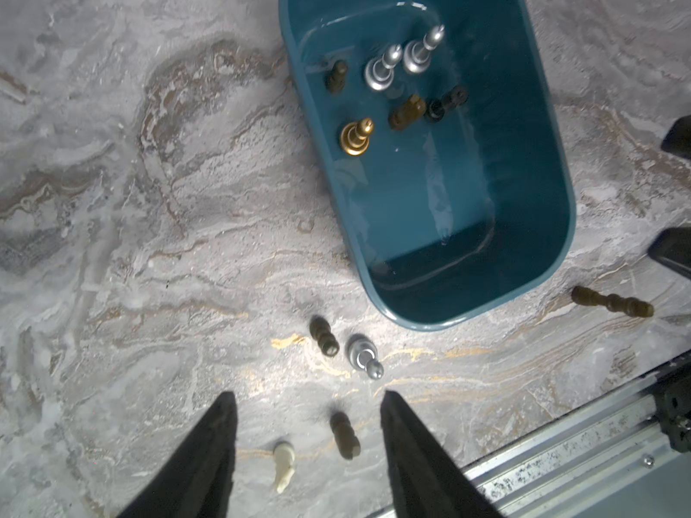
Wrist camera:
[request] In the end effector's frame, what displacement reaches the silver pawn at pixel (416, 51)? A rough figure will do.
[reply] It's 85 mm to the right, 113 mm up and 211 mm forward.
[request] My fingers vs the brown pawn at pixel (347, 441): how far apart, left to right? A rough figure will do.
[reply] Close to 28 mm to the right.
[request] The brown pawn at pixel (347, 441) — how far ahead of the fingertips along the approach axis? A rough figure will do.
[reply] 71 mm along the approach axis.
